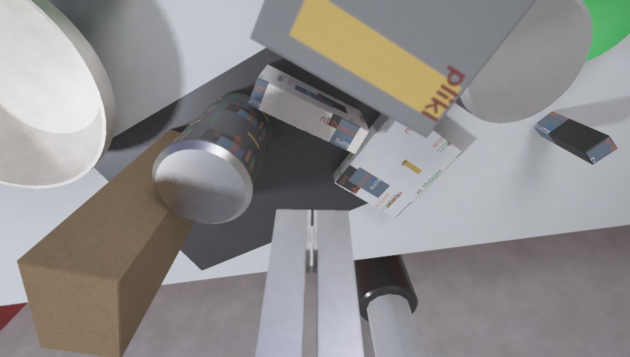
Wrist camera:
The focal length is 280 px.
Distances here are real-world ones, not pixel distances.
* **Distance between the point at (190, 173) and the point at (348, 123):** 5.0 in
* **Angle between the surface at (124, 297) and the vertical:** 0 degrees
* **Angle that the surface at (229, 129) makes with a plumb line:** 0 degrees
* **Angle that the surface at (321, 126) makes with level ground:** 0 degrees
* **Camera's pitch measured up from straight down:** 31 degrees
